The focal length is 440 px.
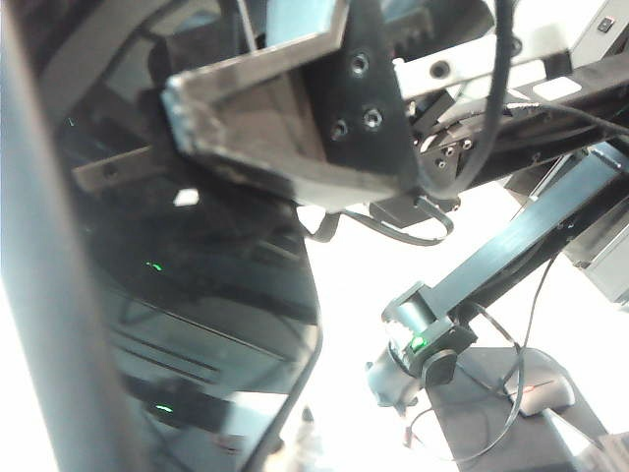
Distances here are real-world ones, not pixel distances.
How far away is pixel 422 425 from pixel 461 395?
87 mm

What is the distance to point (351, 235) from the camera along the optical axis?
76.9cm

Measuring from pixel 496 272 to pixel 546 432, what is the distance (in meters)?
0.288

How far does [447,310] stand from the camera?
0.410 metres

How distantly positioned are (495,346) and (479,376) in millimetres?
91

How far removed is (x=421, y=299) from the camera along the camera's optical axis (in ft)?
1.391

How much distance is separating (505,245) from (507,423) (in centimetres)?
25.5

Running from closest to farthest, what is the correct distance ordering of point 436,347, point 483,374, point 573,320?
point 436,347 → point 483,374 → point 573,320

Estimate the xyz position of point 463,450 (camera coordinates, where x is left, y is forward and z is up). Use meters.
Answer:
(-0.155, 0.496, -0.236)

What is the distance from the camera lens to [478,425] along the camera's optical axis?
534mm

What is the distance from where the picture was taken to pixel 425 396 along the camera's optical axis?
21.22 inches

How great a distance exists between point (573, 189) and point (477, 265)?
12.0 centimetres

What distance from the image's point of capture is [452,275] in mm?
426

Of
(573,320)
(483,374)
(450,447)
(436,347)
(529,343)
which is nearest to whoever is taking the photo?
(436,347)

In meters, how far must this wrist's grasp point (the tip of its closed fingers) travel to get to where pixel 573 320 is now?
0.909

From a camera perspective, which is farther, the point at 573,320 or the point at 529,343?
the point at 573,320

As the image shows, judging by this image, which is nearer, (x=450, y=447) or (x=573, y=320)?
(x=450, y=447)

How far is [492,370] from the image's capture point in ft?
2.060

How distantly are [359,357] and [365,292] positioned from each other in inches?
5.02

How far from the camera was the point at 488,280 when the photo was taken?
0.422m

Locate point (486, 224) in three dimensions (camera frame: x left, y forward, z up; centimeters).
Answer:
(-38.8, 106.3, 3.0)

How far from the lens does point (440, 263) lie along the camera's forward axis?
823mm

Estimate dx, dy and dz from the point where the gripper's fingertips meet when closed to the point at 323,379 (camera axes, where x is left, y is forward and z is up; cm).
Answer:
(-1.0, 40.5, -12.1)

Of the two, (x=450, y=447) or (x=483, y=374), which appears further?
(x=483, y=374)

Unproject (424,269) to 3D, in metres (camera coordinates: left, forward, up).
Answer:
(-0.177, 0.780, -0.057)
